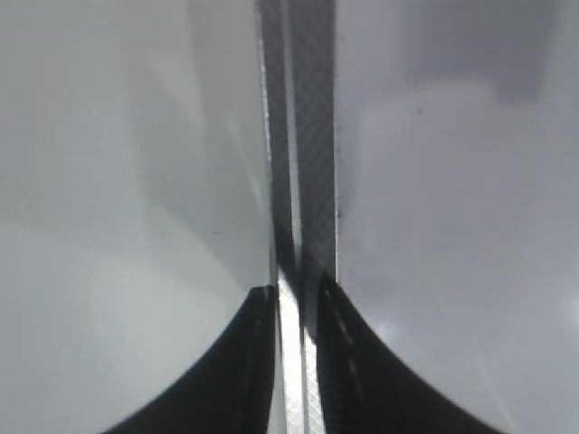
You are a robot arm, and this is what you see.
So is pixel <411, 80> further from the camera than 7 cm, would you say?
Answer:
yes
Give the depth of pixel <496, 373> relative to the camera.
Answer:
around 14.2 cm
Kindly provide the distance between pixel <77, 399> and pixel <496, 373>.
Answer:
around 13.0 cm
